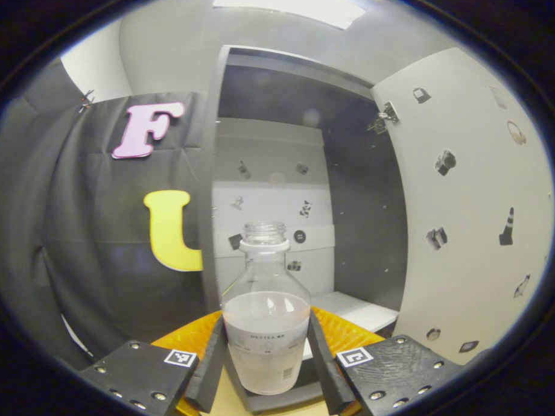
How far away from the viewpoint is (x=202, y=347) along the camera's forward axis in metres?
0.075

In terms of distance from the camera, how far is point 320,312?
117 millimetres

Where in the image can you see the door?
(473, 198)

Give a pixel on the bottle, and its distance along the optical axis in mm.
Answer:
(266,318), 92 mm

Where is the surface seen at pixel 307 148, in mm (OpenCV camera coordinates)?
(99, -220, 597)

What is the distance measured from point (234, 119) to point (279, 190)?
0.938ft

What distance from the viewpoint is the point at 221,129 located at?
1.655 ft

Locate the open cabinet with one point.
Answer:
(274, 192)

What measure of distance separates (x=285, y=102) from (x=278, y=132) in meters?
0.152

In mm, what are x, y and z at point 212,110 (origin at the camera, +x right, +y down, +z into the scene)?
(-77, -135, 195)

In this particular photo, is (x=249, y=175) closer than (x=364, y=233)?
No

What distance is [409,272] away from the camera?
297 mm

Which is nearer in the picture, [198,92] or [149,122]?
[149,122]

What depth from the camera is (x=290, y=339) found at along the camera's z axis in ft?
0.300

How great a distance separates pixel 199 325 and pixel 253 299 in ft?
0.154

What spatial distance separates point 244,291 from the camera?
4.11 inches

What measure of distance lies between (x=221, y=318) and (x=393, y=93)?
0.513 m

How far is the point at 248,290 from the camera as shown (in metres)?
0.103

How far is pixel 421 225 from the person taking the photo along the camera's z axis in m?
0.281
